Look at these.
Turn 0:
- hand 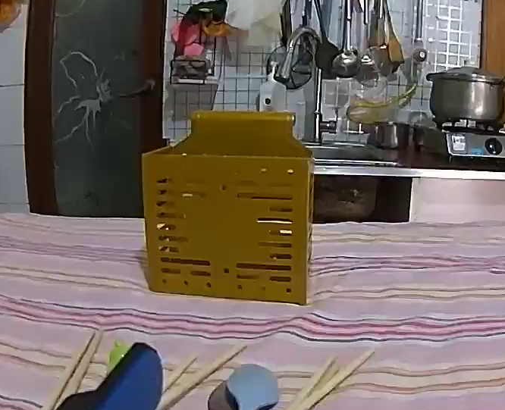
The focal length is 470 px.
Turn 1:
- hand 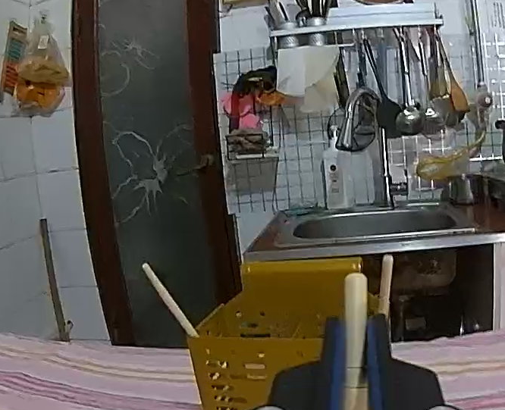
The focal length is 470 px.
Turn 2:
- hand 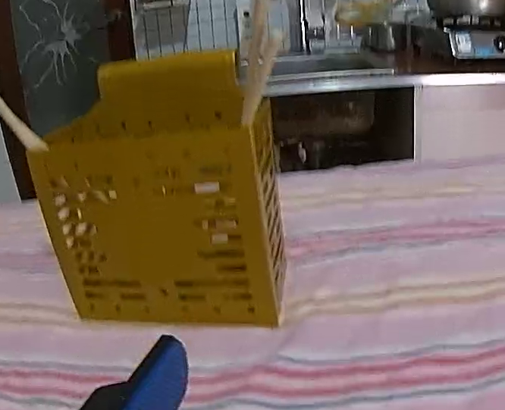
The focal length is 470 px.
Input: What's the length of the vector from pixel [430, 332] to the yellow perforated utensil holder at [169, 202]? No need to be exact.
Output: 17 centimeters.
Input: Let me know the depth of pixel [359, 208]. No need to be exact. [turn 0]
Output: 129 centimeters.
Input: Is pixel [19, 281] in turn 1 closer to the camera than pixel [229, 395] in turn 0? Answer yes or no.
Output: No.
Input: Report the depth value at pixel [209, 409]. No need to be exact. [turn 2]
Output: 23 centimeters.
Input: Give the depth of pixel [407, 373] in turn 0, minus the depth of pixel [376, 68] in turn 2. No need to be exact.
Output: -79 centimeters.
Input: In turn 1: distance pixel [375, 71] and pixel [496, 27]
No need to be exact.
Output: 50 centimeters.
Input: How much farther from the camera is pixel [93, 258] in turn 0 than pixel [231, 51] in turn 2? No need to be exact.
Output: 19 centimeters.
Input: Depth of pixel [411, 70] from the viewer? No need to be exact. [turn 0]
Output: 160 centimeters.
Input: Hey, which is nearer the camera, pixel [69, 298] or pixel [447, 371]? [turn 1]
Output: Pixel [447, 371].
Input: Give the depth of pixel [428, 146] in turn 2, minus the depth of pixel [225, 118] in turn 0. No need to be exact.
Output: 61 centimeters.
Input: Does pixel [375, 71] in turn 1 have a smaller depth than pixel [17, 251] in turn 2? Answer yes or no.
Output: No.
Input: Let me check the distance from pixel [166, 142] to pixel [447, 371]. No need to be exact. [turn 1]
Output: 150 centimeters.
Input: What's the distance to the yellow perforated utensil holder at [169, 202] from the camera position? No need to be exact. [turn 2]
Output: 27 centimeters.
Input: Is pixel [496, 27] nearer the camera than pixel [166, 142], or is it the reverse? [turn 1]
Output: Pixel [496, 27].
